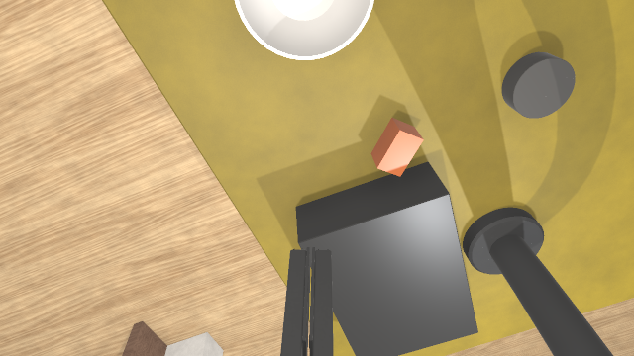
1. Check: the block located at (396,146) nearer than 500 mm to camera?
Yes.
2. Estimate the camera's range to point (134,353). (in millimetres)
Roughly 1386 mm.
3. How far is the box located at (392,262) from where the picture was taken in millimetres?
Roughly 400 mm.
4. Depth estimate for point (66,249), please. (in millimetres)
Roughly 1291 mm.
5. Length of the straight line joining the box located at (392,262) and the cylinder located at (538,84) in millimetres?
Roughly 215 mm.
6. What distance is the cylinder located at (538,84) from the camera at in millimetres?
Roughly 355 mm.
